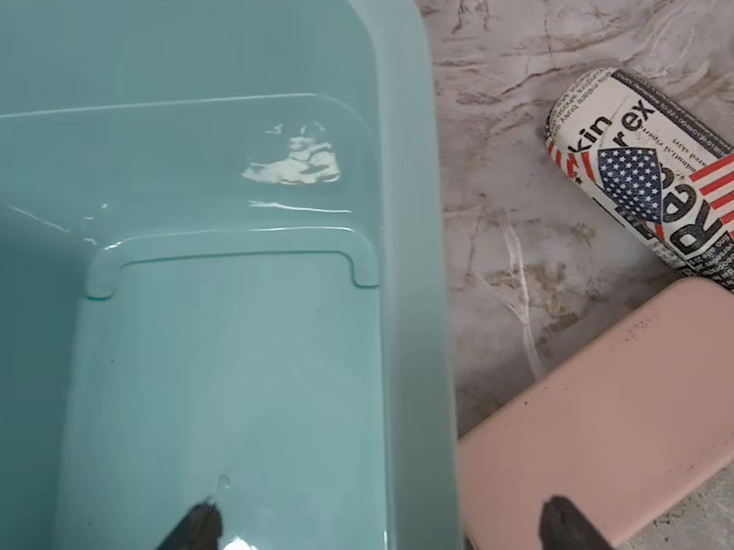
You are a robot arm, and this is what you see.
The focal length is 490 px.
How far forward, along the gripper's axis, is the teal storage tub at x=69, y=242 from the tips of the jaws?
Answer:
Around 7.5 inches.
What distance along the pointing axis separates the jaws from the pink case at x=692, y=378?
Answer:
Around 4.1 inches.
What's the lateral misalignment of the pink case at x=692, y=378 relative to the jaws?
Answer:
Right by 5.4 inches.
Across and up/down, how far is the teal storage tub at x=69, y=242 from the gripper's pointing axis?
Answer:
Left by 7.0 inches, down by 1.4 inches.
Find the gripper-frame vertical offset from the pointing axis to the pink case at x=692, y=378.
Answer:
Down by 2.2 inches.
